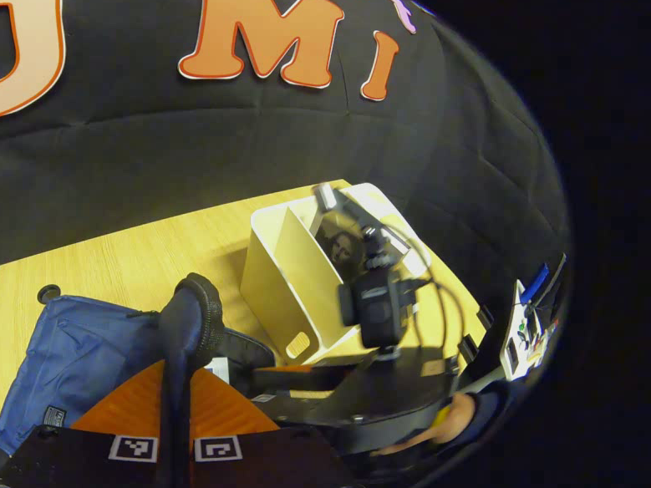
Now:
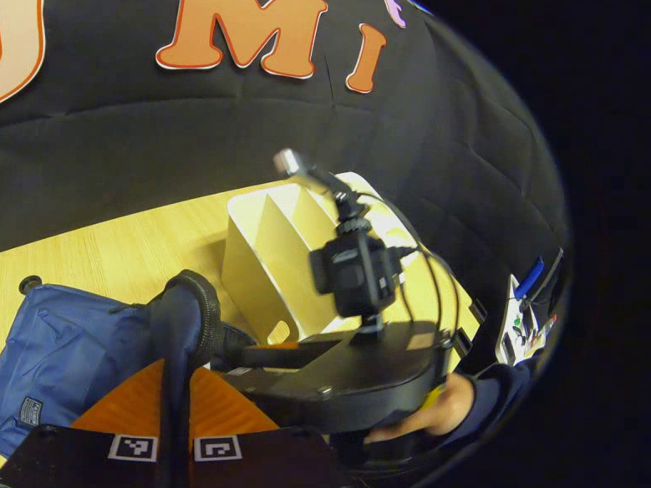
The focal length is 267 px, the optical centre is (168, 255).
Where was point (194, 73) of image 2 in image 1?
[215, 83]
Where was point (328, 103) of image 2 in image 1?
[343, 111]
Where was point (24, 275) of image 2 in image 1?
[42, 283]
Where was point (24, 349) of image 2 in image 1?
[45, 360]
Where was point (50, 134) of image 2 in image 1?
[70, 142]
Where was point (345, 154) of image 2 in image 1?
[358, 161]
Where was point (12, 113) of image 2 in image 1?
[30, 120]
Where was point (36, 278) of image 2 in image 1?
[54, 288]
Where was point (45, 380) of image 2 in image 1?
[67, 389]
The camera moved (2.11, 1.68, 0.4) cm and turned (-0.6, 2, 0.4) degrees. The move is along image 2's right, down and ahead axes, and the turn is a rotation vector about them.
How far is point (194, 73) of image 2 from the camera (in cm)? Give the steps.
Match in image 1: (215, 83)
Lens distortion: too large to triangulate
Depth ≈ 36.3 cm
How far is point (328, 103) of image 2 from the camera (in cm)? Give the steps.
Match in image 1: (343, 111)
Lens distortion: too large to triangulate
Depth ≈ 49.6 cm
